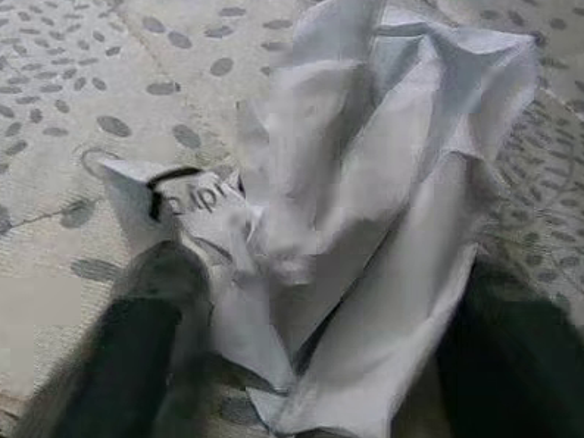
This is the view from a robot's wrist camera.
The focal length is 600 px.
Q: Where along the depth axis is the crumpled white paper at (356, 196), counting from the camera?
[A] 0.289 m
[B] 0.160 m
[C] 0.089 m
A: C
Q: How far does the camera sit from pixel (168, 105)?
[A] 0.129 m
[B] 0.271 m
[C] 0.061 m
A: A
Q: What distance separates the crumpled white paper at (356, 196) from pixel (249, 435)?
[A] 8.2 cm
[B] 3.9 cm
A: B
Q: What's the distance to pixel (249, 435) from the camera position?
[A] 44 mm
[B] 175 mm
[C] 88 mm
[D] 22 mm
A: C
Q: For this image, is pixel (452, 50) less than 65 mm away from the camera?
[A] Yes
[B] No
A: B
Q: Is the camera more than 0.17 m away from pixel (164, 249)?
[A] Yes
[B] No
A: B
